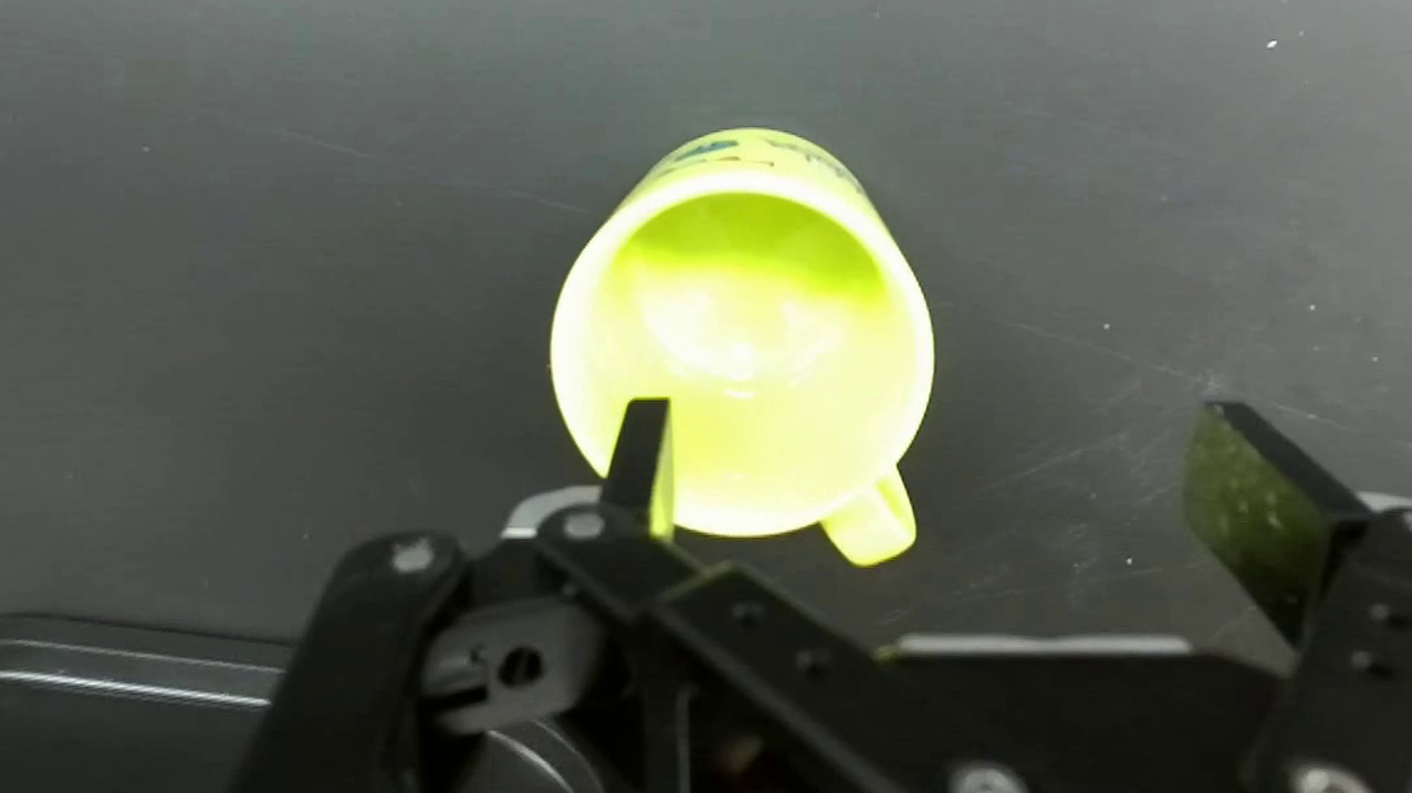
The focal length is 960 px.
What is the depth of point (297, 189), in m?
0.300
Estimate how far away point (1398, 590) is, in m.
0.096
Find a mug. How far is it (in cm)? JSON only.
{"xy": [753, 348], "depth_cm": 30.4}
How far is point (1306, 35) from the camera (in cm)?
28.2
